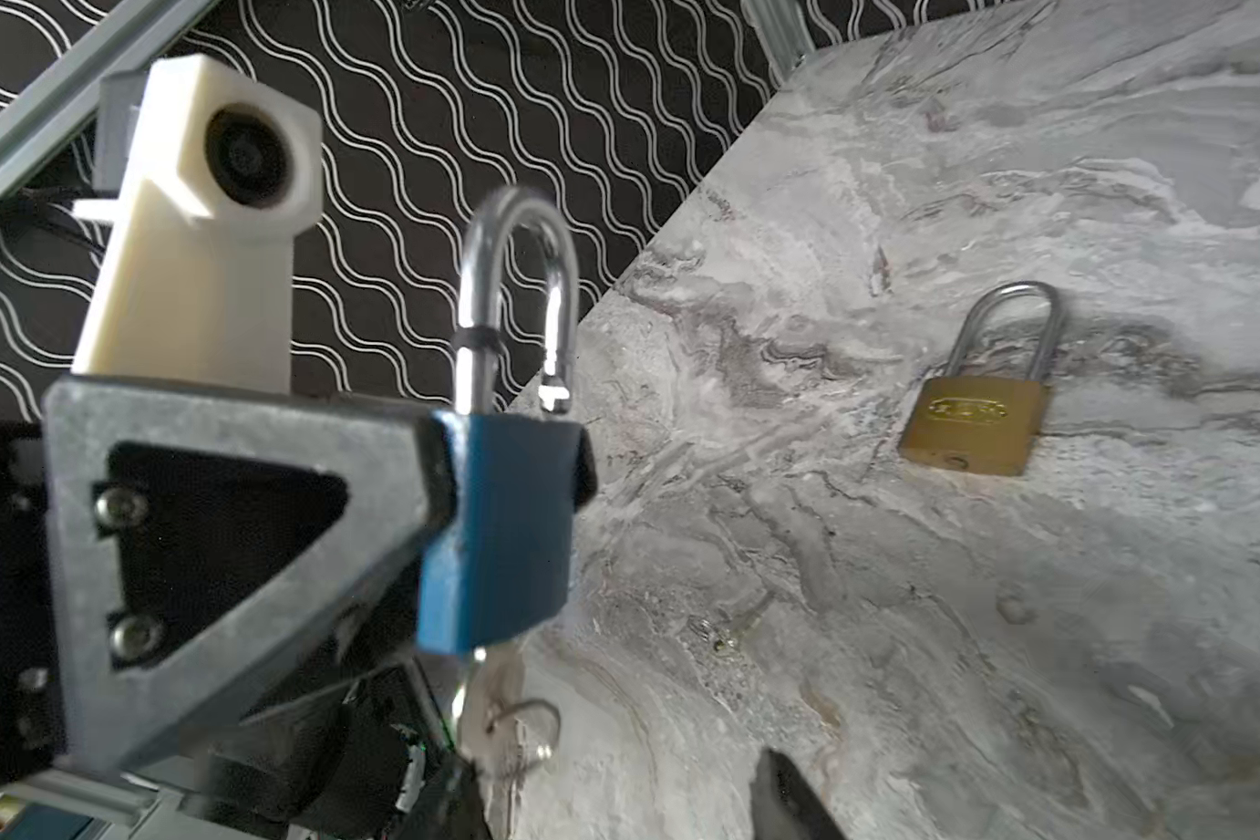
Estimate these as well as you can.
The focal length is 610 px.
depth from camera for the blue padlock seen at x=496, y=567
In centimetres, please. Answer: I'd say 9.4 cm.
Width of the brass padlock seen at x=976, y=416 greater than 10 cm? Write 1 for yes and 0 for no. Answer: 0
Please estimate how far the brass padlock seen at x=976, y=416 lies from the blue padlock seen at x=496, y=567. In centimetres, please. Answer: Roughly 28.6 cm in a straight line.
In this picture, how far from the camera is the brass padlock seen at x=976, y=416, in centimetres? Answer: 30.0 cm or so.
